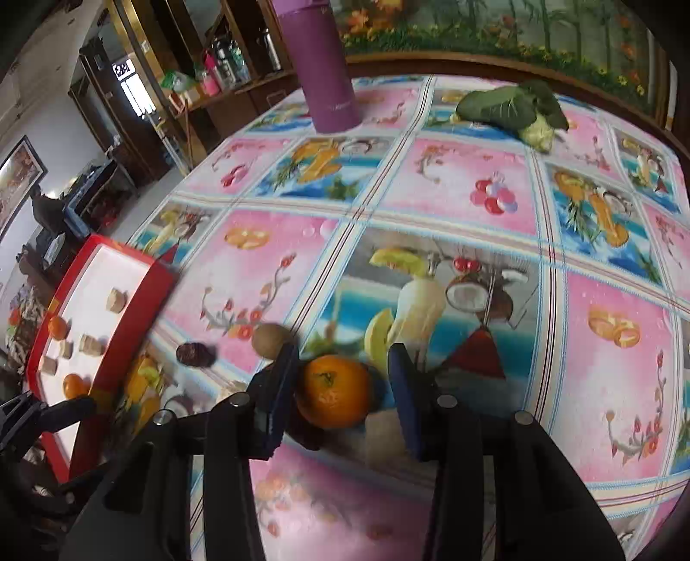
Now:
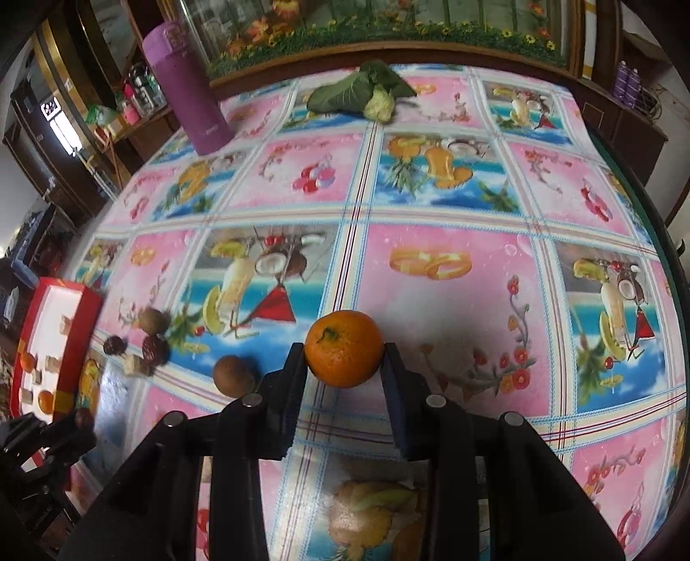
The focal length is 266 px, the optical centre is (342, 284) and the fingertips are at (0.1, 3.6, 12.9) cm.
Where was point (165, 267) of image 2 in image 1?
[289, 262]
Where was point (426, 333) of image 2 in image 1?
[612, 400]
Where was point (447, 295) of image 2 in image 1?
[626, 364]
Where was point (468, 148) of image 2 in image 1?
[618, 202]
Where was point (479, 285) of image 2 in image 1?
[643, 356]
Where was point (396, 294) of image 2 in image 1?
[594, 358]
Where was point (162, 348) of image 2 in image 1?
[296, 383]
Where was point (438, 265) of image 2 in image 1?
[620, 331]
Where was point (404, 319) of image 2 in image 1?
[599, 385]
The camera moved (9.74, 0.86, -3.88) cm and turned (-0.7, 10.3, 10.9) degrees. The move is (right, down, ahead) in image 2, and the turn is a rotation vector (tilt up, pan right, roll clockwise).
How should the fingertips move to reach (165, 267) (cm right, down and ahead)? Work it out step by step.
Same point in image 1: (289, 262)
Lens distortion: too large to triangulate
Depth: about 21.6 cm
Right of the camera: about -17.0 cm
Down from the camera: about -1.6 cm
Offset = (right, down, depth) - fingertips = (-17.0, -1.6, 21.6) - (0.1, 3.6, 12.9) = (-17.1, -5.2, 8.7) cm
Between the fingers? no
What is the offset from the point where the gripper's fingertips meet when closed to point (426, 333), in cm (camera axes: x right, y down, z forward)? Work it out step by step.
Same point in image 1: (612, 400)
Lens distortion: too large to triangulate
Depth: about 14.3 cm
Right of the camera: about 4.8 cm
Down from the camera: about 2.8 cm
Offset = (right, down, depth) - fingertips = (4.8, 2.8, 14.3) - (0.1, 3.6, 12.9) = (4.7, -0.8, 1.4) cm
Between the fingers? no
